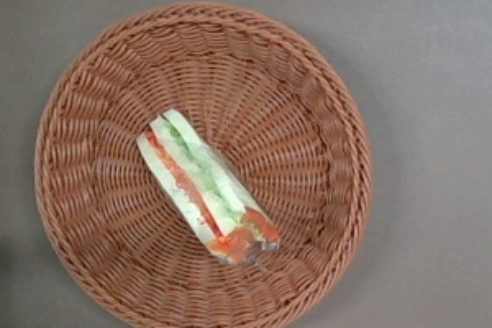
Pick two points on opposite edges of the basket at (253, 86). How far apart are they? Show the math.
True size ≈ 28.7 cm
Edge pixels: (36, 173), (369, 173)
Size in the image = 369 − 36 = 333 px
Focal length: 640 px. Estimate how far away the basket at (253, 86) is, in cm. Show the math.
Distance = focal length × true size ÷ size in the image = 640 × 28.7 ÷ 333 = 55.2 cm
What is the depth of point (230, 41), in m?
0.547
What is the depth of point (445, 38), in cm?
57.4
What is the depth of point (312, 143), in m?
0.580
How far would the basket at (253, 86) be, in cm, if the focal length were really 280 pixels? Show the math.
Distance = focal length × true size ÷ size in the image = 280 × 28.7 ÷ 333 = 24.1 cm
